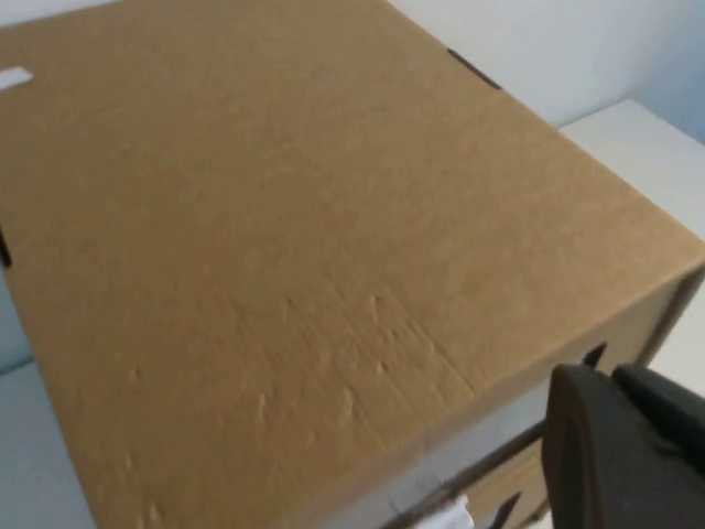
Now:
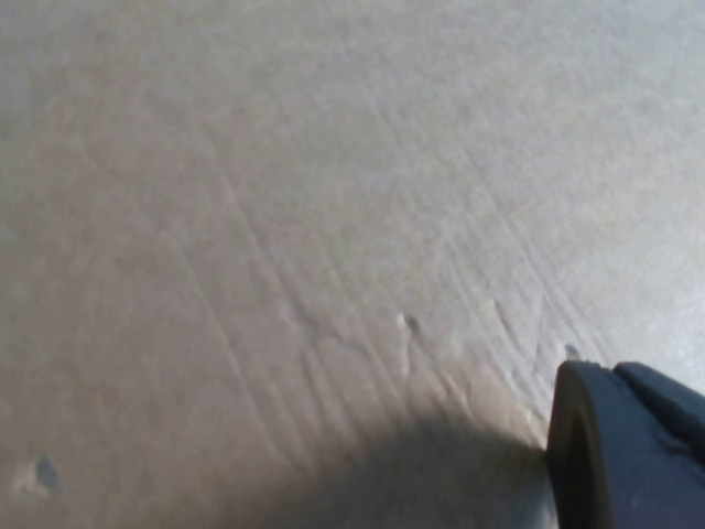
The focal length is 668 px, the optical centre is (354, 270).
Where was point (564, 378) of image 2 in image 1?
on the gripper
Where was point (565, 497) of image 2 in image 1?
on the gripper
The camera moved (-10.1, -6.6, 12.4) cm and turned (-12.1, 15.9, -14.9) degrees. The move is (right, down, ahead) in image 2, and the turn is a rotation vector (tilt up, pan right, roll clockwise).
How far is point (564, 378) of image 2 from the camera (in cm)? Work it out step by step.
Same point in image 1: it moves with the camera, so can't triangulate
Depth ≈ 11.1 cm
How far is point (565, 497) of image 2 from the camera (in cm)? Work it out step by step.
Same point in image 1: it moves with the camera, so can't triangulate
Depth ≈ 10.8 cm
